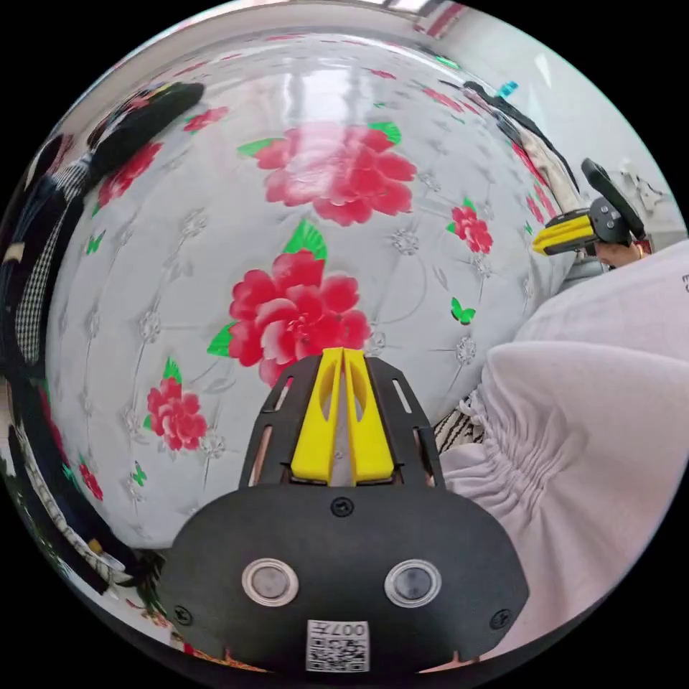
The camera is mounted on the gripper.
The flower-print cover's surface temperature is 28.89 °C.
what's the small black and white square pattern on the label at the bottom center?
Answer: a QR code
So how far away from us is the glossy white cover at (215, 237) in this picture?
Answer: The z-distance from the camera to the glossy white cover at (215, 237) is 163 millimetres.
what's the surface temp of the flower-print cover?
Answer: 28.89 °C
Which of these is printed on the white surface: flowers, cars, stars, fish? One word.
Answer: Flowers
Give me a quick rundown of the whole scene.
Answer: A wrist or hand-held camera looks over a glossy white surface printed with red flowers and green leaves. A black gripper with yellow fingers is in front, and a similar one is held off to the right. Someone in pale clothing is on the right, with dark clothing or fabric along the left edge.
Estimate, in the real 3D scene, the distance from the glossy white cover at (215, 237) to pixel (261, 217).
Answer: The distance separating the glossy white cover at (215, 237) and pixel (261, 217) is roughly 52 millimetres.
